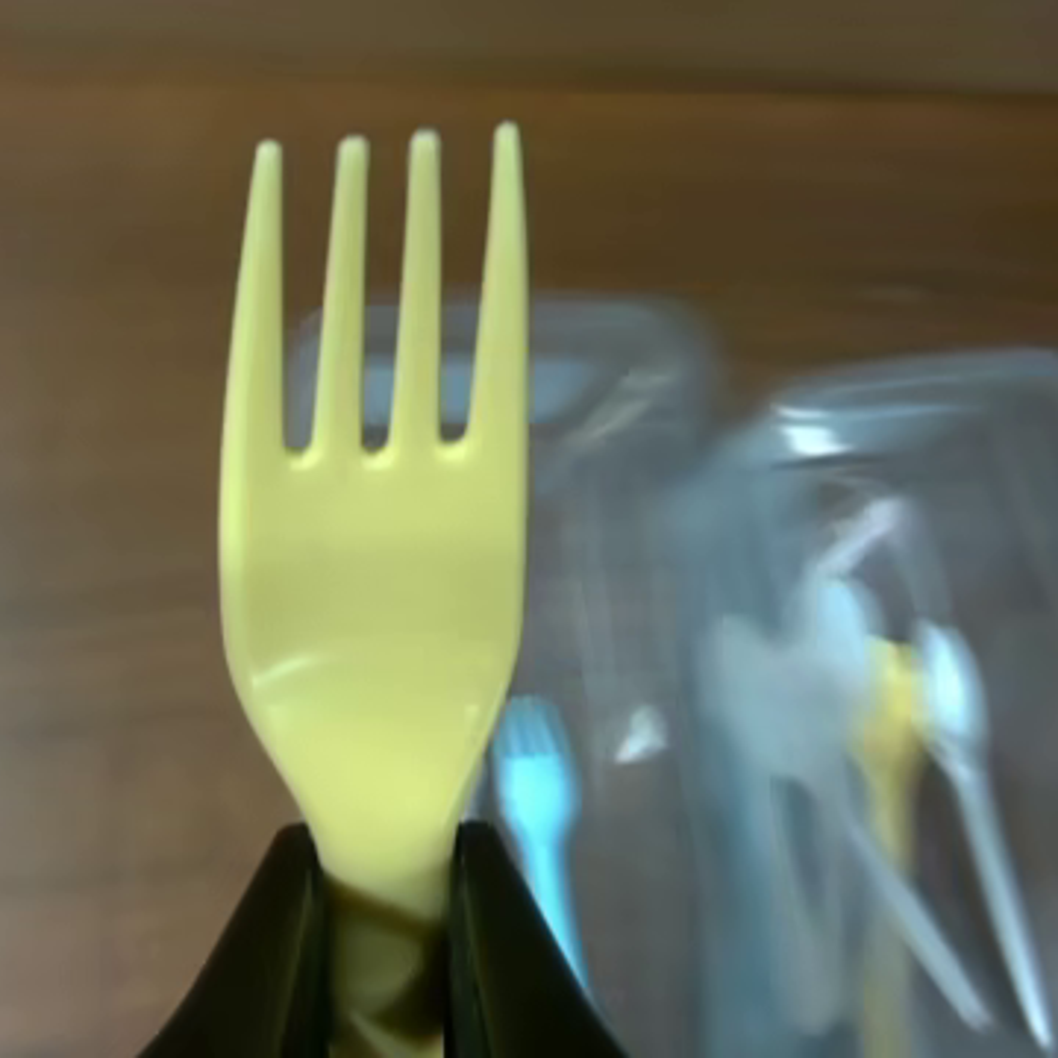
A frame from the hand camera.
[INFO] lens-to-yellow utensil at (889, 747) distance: 39 cm
